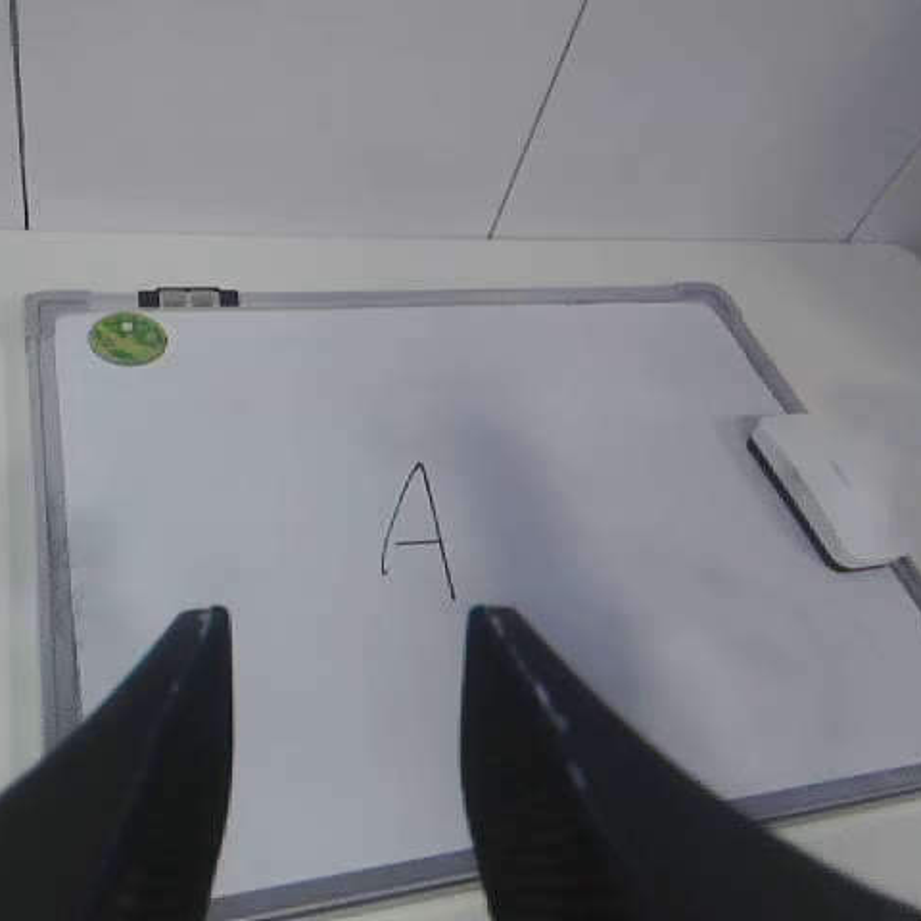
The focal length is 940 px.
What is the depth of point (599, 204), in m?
0.848
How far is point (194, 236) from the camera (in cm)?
77.8
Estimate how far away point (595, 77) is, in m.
0.744
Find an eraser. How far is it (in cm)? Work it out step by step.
Location: (843, 490)
Opposite edges: (789, 414), (891, 563)
Apparent size = √((891 − 789)² + (563 − 414)²) = 181 px
Physical size ≈ 13.0 cm
Depth = focal length × physical size / apparent size = 940 × 13.0 / 181 = 67.5 cm
